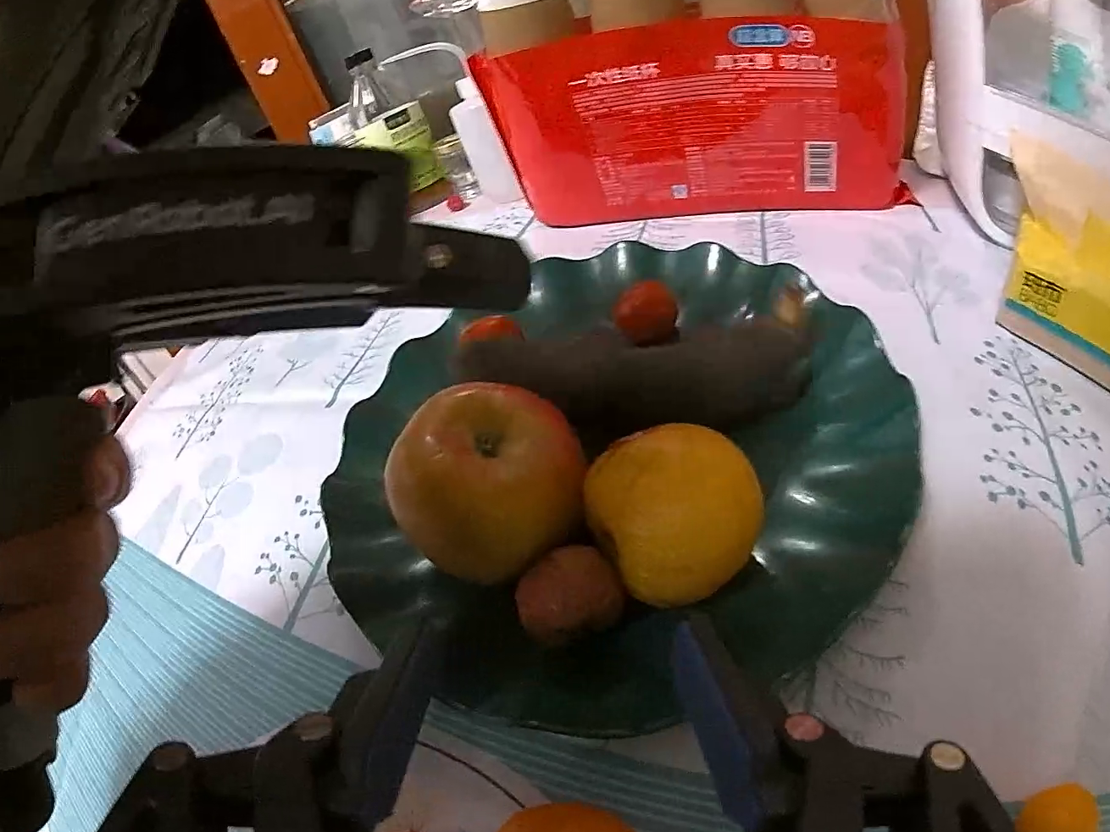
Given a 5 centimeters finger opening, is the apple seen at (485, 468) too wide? yes
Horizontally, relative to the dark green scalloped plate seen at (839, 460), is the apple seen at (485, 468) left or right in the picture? left
